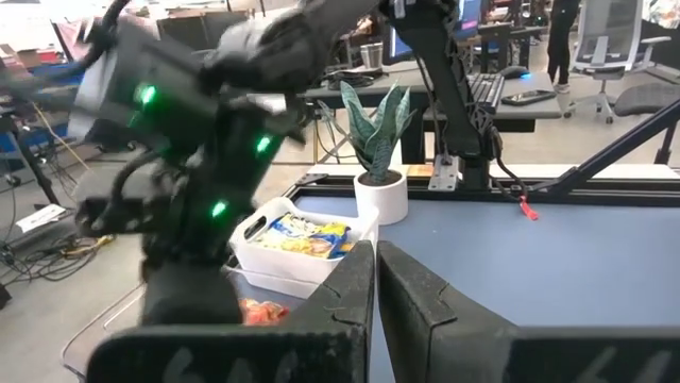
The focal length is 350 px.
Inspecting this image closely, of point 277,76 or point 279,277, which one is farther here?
point 279,277

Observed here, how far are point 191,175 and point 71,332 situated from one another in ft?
6.713

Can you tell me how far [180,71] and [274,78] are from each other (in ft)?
0.202

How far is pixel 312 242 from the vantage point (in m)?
0.480

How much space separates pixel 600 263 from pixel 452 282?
20.1 centimetres

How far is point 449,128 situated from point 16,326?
2.392 metres

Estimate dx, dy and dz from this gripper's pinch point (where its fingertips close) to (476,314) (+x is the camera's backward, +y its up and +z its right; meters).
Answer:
(0.048, -0.002, 0.014)

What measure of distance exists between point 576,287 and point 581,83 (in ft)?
13.958

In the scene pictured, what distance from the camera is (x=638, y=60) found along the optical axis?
3.432 meters

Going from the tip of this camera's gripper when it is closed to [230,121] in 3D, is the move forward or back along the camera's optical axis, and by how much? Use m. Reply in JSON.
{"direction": "forward", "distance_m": 0.133}

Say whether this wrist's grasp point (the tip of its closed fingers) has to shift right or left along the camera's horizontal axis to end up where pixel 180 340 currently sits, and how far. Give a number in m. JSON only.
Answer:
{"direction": "left", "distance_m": 0.027}

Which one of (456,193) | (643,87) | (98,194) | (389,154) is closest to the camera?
(98,194)

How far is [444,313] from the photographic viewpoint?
6.2 centimetres

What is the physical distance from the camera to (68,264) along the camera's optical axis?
230.0 centimetres

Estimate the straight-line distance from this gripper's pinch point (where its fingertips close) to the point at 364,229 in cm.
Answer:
35.9

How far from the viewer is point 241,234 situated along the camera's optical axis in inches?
20.09

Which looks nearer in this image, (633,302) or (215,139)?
(215,139)

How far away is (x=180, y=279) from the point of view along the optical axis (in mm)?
238

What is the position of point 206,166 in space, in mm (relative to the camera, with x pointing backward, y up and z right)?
(-246, 20, -98)

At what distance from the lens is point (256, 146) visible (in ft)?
0.828

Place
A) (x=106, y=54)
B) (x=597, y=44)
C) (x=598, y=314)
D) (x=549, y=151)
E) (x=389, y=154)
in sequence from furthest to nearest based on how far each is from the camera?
(x=597, y=44)
(x=549, y=151)
(x=389, y=154)
(x=598, y=314)
(x=106, y=54)

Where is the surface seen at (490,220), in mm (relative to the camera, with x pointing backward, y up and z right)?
(-582, -44, 250)

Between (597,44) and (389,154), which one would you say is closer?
(389,154)

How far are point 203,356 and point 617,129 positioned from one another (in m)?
3.901

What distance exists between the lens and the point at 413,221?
61.4cm

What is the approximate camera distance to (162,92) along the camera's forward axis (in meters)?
0.204

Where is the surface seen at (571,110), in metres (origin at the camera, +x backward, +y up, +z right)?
(-3.602, 0.895, 2.410)
